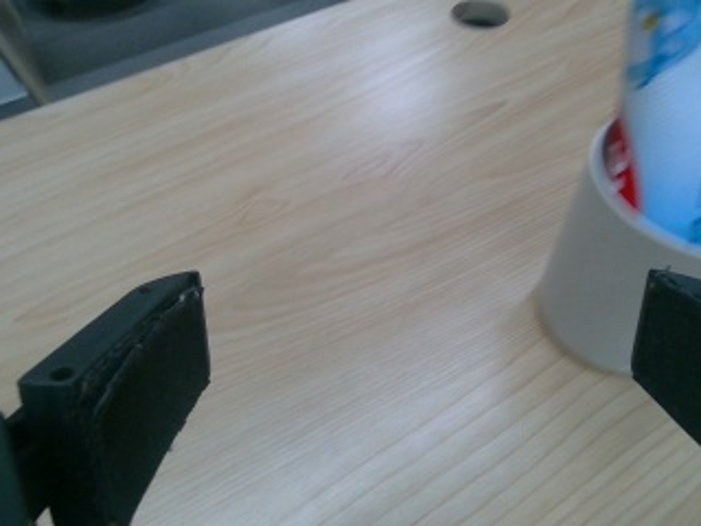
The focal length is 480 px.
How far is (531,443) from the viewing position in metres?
0.20

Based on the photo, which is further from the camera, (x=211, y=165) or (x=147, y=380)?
(x=211, y=165)

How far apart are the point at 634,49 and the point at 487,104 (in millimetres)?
185

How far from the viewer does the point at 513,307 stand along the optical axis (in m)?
0.24

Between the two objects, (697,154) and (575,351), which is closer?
(697,154)

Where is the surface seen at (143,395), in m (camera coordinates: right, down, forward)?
(-0.031, 0.020, 0.071)

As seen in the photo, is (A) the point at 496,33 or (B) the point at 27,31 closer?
(A) the point at 496,33

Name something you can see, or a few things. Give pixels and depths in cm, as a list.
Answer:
- mug [603,296]: 17.8 cm

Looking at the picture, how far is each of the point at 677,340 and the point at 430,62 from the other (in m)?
0.33

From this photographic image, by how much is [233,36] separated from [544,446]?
1655 mm

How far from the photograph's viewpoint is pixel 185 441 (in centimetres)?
21.4

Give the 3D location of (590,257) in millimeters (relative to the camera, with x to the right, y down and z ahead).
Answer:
(90, -2, 174)

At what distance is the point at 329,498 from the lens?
19.6 cm

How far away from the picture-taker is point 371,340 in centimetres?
23.5

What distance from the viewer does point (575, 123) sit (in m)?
0.32

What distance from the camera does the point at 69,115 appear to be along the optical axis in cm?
35.3

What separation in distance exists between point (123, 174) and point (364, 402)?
218 millimetres

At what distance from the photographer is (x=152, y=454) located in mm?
74
